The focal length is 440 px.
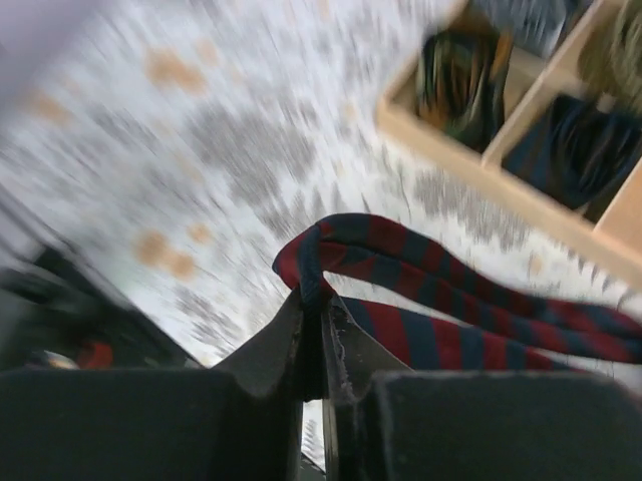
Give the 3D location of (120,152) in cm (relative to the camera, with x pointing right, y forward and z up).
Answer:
(-22.5, 48.3, 9.8)

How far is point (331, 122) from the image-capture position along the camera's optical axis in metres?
0.463

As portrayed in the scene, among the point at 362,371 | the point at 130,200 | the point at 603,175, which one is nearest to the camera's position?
the point at 362,371

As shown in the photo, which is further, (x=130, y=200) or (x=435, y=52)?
(x=130, y=200)

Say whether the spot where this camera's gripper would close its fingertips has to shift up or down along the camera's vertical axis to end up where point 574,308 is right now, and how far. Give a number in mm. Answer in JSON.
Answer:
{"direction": "down", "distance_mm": 41}

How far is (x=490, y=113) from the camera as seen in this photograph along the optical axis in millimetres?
378

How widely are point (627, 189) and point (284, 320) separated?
426 mm

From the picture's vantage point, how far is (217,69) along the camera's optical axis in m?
0.495

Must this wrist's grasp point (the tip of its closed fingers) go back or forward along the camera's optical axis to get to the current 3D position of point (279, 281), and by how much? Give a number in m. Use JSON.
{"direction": "forward", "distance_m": 0.278}

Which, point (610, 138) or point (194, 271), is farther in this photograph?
point (194, 271)

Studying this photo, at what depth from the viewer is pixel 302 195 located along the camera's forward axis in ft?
1.466

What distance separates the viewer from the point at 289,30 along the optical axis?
1.631 feet

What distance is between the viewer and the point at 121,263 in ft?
1.480

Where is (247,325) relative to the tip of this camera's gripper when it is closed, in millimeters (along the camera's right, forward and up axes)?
(-70, 272, -62)

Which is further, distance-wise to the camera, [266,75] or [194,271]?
[266,75]

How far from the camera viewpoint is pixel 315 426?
1.277ft

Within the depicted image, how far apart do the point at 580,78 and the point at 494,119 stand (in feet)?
0.438

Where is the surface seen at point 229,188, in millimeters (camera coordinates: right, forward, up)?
(-97, 457, 54)

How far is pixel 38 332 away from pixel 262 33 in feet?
1.261

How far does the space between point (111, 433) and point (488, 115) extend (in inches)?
15.89

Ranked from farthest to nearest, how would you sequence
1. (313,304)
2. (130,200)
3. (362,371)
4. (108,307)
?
1. (130,200)
2. (108,307)
3. (313,304)
4. (362,371)

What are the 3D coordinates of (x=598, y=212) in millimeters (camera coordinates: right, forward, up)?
(235, 367, 23)

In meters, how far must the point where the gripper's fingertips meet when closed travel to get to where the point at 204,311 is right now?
0.306

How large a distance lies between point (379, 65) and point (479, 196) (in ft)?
0.591

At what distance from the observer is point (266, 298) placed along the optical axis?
1.395 ft

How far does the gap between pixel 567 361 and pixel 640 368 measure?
0.062 meters

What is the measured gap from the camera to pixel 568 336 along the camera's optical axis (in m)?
0.377
